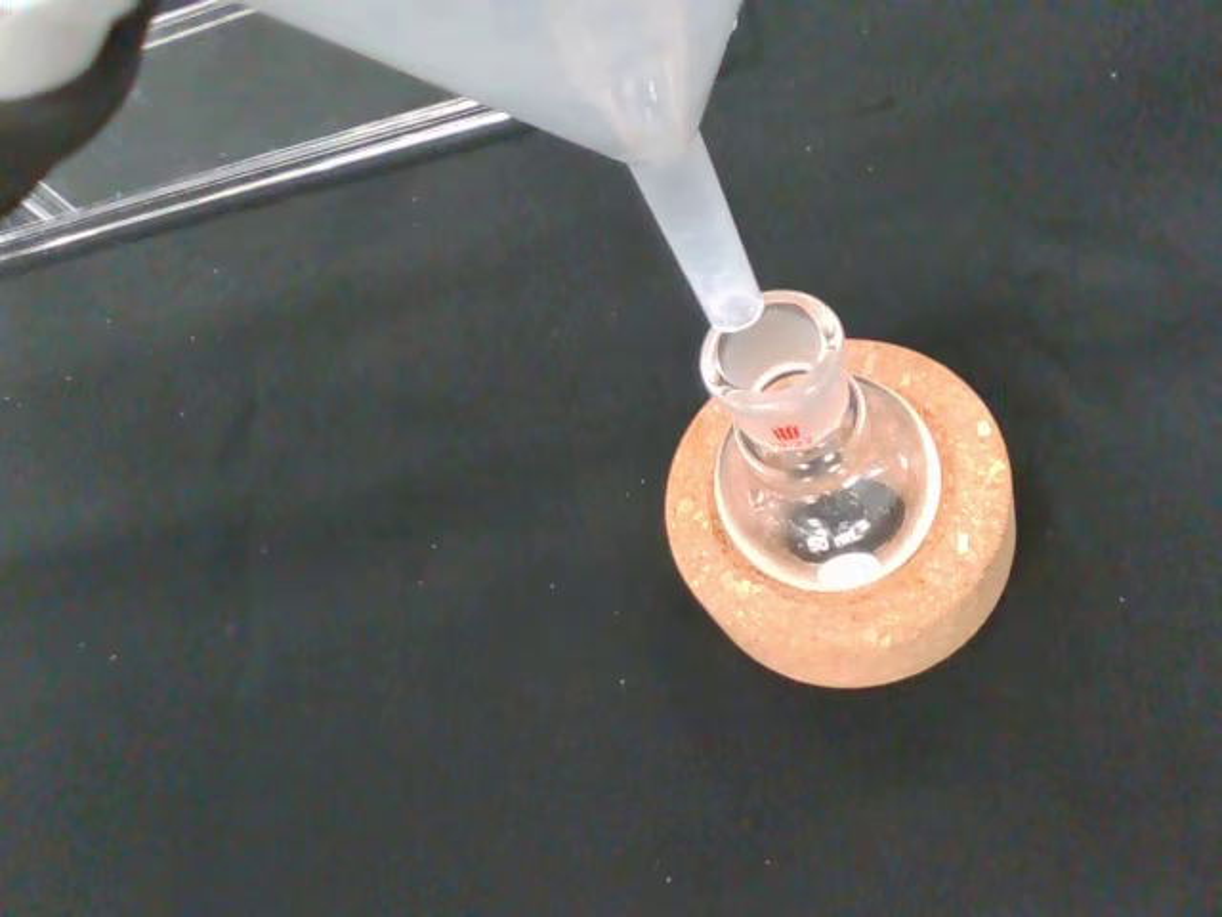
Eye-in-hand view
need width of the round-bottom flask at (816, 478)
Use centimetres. Around 4.6 cm, I'd say.
